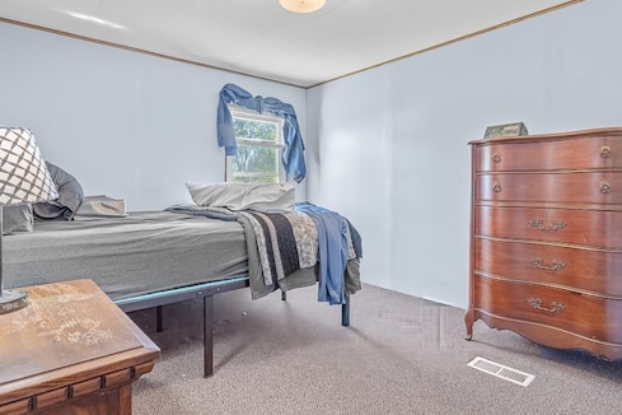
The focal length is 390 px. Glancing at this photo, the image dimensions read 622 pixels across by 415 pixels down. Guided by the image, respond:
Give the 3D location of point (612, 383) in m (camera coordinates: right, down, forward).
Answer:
(1.54, 0.89, 2.02)

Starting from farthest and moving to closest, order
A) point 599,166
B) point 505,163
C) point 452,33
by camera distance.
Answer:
point 452,33, point 505,163, point 599,166

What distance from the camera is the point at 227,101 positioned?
393 centimetres

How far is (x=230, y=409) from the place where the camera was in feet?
5.84

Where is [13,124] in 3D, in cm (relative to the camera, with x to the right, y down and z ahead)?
(-223, -63, 288)

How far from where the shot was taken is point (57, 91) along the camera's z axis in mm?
3033

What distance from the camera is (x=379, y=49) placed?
3363 mm

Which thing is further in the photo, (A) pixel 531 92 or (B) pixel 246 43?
(B) pixel 246 43

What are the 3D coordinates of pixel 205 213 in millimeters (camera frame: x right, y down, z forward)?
(-727, 36, 2674)

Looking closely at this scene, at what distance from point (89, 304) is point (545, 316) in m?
2.26

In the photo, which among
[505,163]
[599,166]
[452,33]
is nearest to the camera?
[599,166]

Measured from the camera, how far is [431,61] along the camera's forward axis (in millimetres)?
3347

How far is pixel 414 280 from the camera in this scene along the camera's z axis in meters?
3.59

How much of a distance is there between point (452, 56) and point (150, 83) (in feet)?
8.70

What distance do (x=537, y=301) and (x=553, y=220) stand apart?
1.53ft

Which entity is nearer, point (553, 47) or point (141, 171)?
point (553, 47)

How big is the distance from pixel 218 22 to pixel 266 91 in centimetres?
151

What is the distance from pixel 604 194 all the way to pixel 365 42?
2.08 m

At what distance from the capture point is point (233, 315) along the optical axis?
3.07 m

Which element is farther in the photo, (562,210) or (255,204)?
(255,204)

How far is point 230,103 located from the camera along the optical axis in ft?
13.1

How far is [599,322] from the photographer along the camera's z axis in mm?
2018

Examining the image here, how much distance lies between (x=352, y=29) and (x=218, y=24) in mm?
1024
